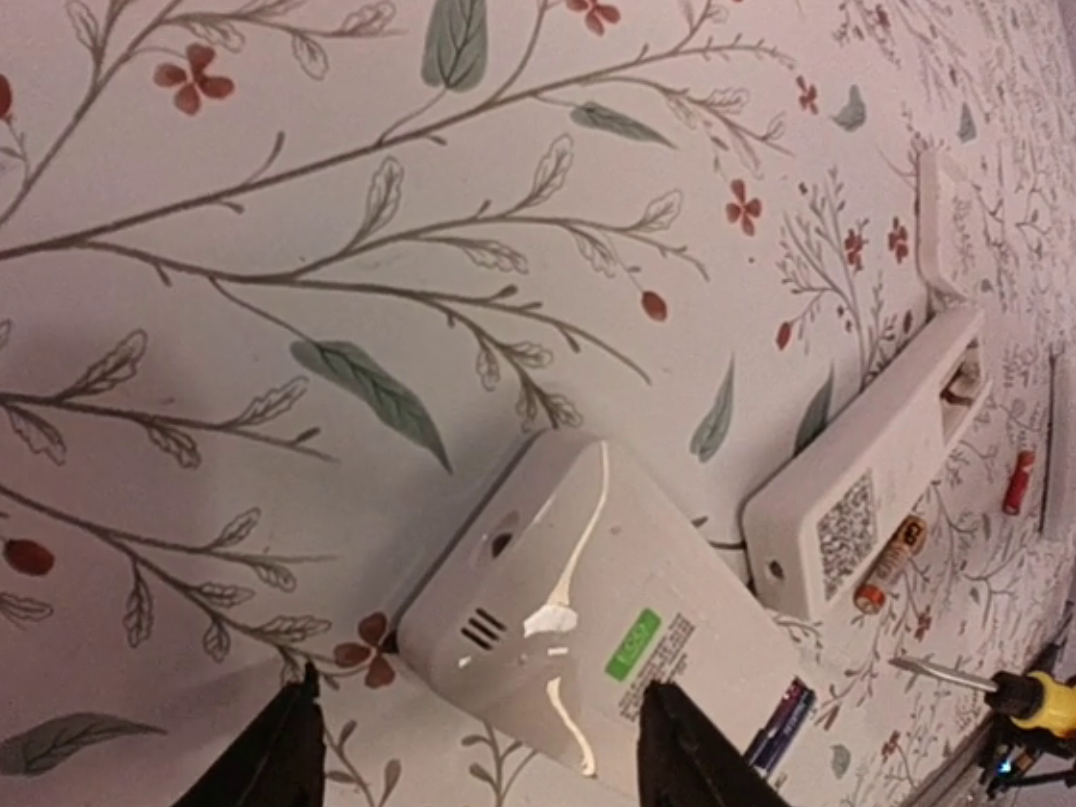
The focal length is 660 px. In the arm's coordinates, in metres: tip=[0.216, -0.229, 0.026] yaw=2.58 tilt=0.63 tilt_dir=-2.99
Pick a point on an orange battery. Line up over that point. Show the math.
Orange battery: pixel (911, 537)
Going straight down, the gripper lands at: (459, 694)
Error right in the image: about 0.188 m
Error up in the image: about -0.009 m, ignoring height (the point only appears above the landing spot because of the viewpoint)
Image right, in the arm's axes = (cos(yaw), sin(yaw)) = (cos(2.58), sin(2.58)) = (-0.846, 0.533)
Image up, in the arm's axes = (-sin(yaw), cos(yaw)) = (-0.533, -0.846)
Move = error right * image right + error up * image up = 0.188 * (-0.846, 0.533) + (-0.009) * (-0.533, -0.846) = (-0.154, 0.108) m
Goal = tip + move = (0.216, -0.229) + (-0.154, 0.108) = (0.062, -0.121) m
Length of the move = sqrt((-0.154)^2 + 0.108^2) = 0.188 m
Lined up to begin with (within 0.02 m)? 0.188 >= 0.02, so no
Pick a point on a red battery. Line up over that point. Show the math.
Red battery: pixel (1021, 477)
Going straight down, the gripper lands at: (459, 694)
Error right in the image: about 0.360 m
Error up in the image: about -0.011 m, ignoring height (the point only appears above the landing spot because of the viewpoint)
Image right, in the arm's axes = (cos(yaw), sin(yaw)) = (cos(2.58), sin(2.58)) = (-0.846, 0.533)
Image up, in the arm's axes = (-sin(yaw), cos(yaw)) = (-0.533, -0.846)
Move = error right * image right + error up * image up = 0.360 * (-0.846, 0.533) + (-0.011) * (-0.533, -0.846) = (-0.299, 0.201) m
Goal = tip + move = (0.216, -0.229) + (-0.299, 0.201) = (-0.083, -0.028) m
Length of the move = sqrt((-0.299)^2 + 0.201^2) = 0.360 m
Lined up to begin with (within 0.02 m)? 0.360 >= 0.02, so no
